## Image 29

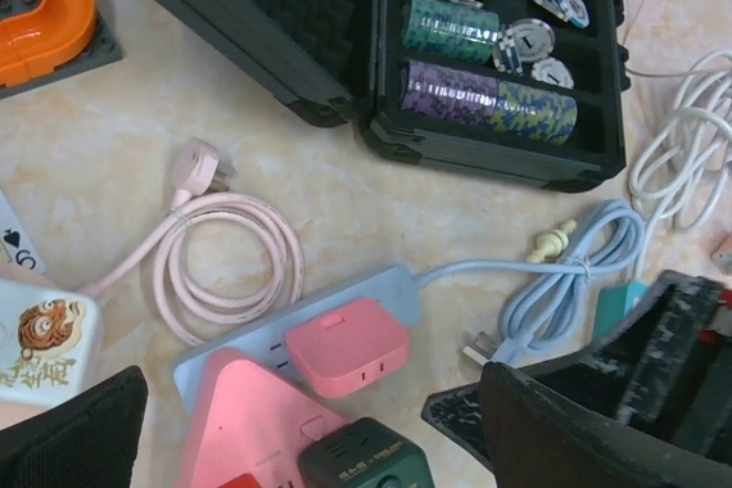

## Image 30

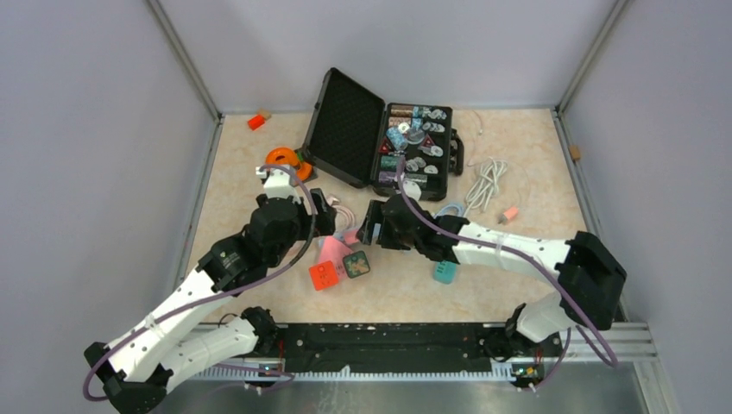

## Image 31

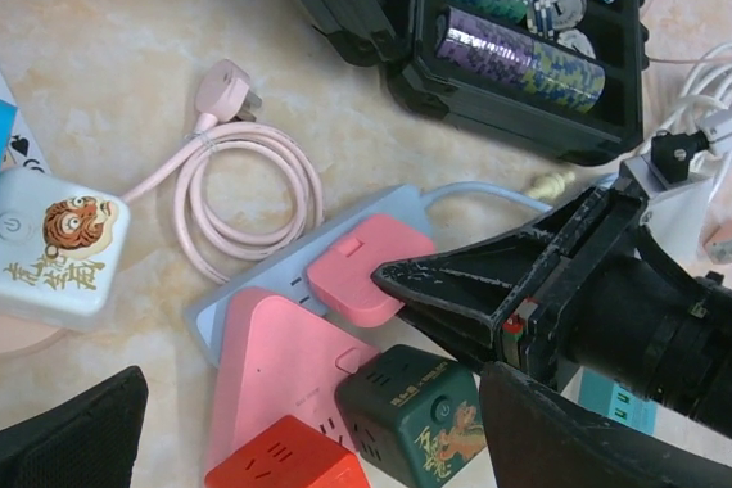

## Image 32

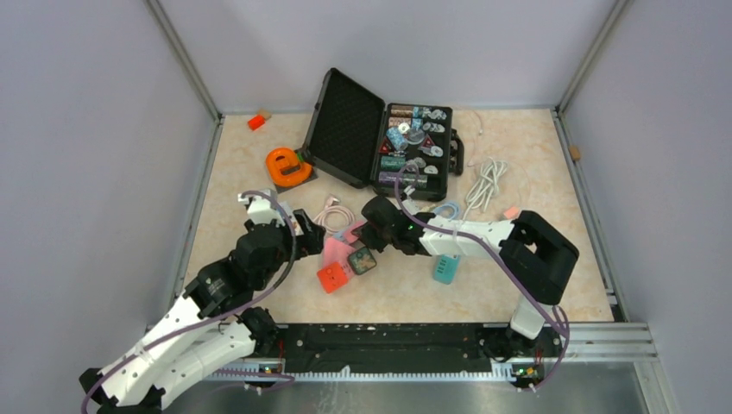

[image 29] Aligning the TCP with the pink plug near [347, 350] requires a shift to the right.
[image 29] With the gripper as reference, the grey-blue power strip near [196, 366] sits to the left.
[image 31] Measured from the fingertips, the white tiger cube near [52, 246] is 14.6 cm away.
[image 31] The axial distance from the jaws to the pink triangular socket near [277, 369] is 8.5 cm.
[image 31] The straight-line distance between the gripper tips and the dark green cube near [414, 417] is 13.3 cm.
